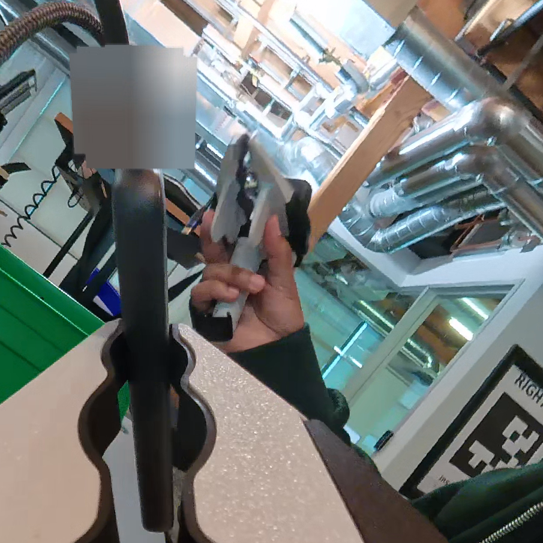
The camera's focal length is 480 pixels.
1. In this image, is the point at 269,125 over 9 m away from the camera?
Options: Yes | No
No
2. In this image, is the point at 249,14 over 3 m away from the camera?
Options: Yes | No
Yes
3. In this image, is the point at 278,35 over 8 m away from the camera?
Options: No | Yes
No
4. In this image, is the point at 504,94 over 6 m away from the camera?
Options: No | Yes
No
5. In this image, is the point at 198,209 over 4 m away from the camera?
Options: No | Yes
No
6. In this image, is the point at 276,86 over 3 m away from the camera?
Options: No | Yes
Yes
